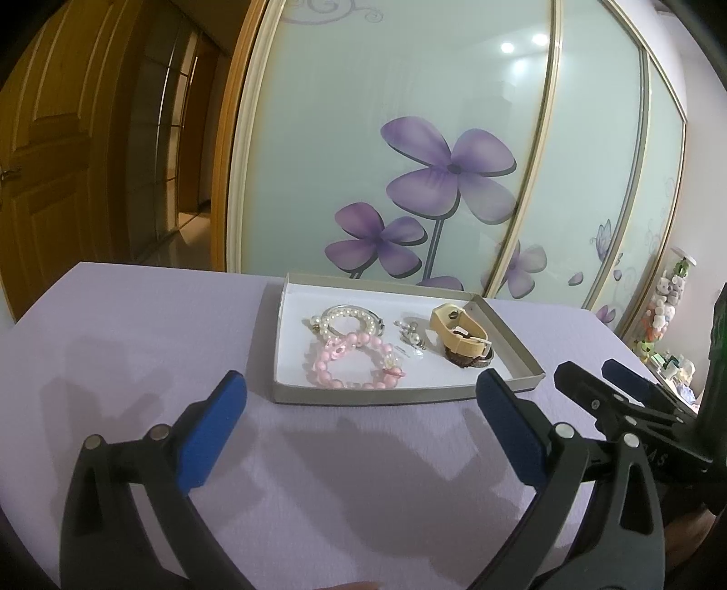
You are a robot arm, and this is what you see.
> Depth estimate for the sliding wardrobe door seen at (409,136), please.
0.607 m
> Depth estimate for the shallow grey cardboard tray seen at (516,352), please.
0.323 m
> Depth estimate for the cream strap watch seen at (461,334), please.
0.324 m
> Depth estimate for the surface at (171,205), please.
2.067 m
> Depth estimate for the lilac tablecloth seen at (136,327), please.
0.232 m
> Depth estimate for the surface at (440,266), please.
0.821 m
